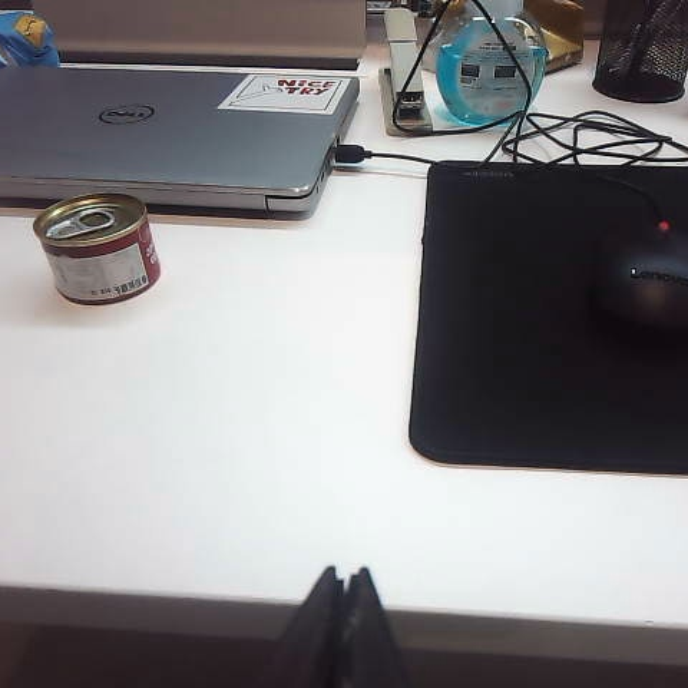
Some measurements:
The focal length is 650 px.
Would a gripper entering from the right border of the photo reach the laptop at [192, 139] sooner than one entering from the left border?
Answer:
No
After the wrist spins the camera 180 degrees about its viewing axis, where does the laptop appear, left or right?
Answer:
Right
